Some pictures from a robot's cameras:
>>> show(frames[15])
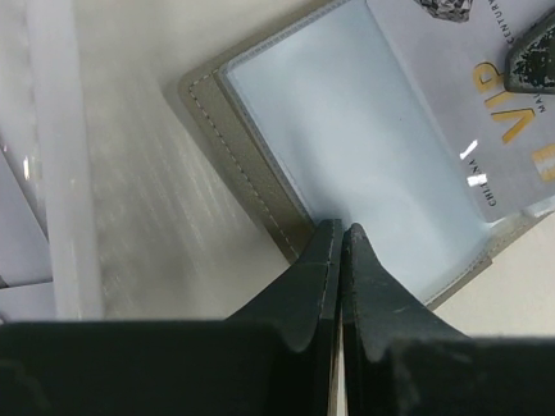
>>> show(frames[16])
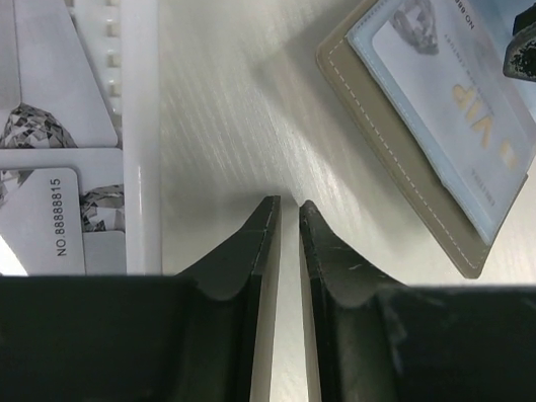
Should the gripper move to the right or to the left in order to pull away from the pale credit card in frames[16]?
right
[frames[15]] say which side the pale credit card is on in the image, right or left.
right
